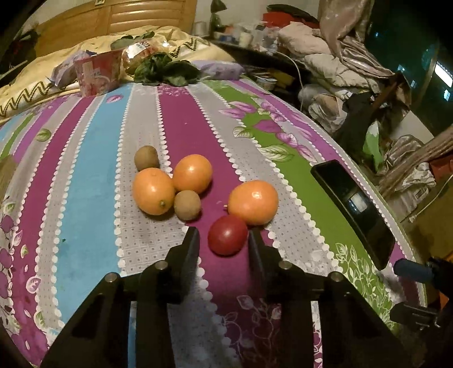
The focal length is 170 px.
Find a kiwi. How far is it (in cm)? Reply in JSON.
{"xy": [187, 204], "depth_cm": 12.4}
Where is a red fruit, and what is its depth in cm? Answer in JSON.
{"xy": [227, 238], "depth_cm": 11.2}
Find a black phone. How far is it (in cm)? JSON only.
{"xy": [353, 209], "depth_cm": 16.6}
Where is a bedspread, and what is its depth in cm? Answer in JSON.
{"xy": [85, 175], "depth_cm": 13.6}
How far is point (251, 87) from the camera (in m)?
0.416
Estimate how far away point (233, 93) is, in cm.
31.9
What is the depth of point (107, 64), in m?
0.236
